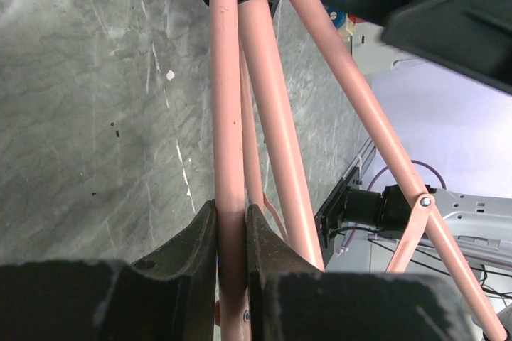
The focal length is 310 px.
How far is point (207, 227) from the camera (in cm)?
10.7
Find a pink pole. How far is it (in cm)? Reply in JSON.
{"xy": [257, 32], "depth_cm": 13.9}
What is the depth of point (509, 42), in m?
0.139
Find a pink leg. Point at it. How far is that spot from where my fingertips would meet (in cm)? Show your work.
Where the fingertips would meet: pixel (236, 208), depth ≈ 14.9 cm
Pink leg: pixel (230, 188), depth ≈ 12.6 cm
Forward = object depth - fingertip depth = 12.6 - 14.9 = -2.3 cm
Right of the fingertips ≈ -0.2 cm
Down from the fingertips ≈ -1.1 cm
Straight-line distance = √(forward² + right² + down²) = √((-2.3)² + (-0.2)² + (-1.1)²) = 2.6 cm
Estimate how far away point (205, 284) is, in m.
0.082
